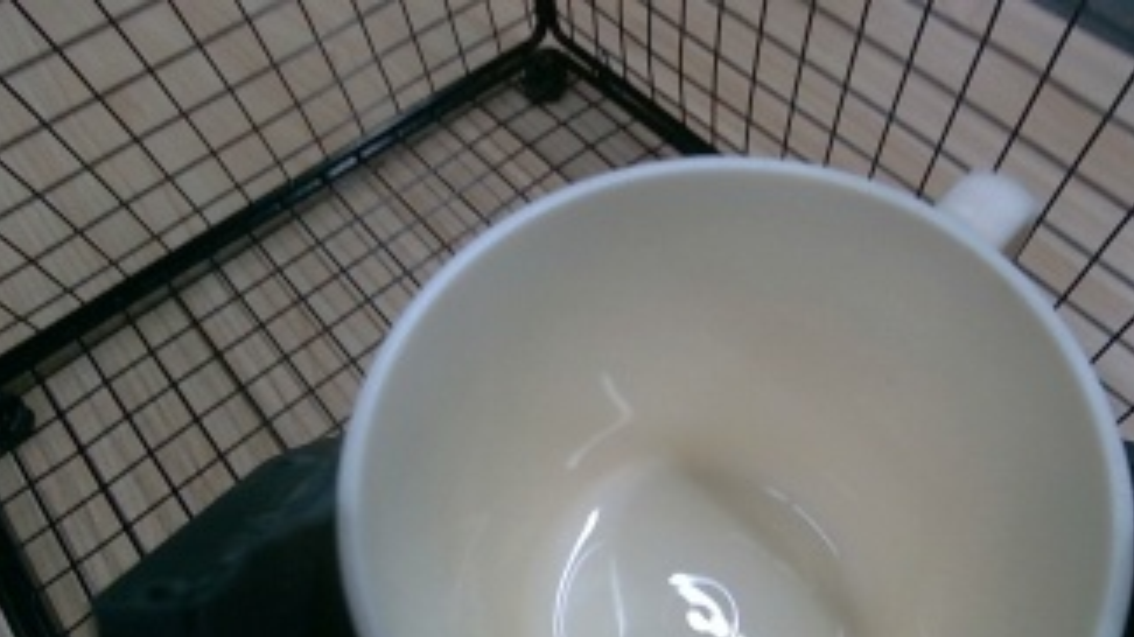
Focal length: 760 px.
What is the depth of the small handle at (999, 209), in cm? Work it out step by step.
Real span ≈ 1.2 cm
Edges: (958, 183), (1026, 226)
Apparent span = √((1026 − 958)² + (226 − 183)²) = 80 px
Distance from the camera = focal length × real span / apparent span = 760 × 1.2 / 80 = 11.4 cm
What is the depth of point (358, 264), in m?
0.214
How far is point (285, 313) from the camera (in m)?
0.207
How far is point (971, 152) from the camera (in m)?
0.225
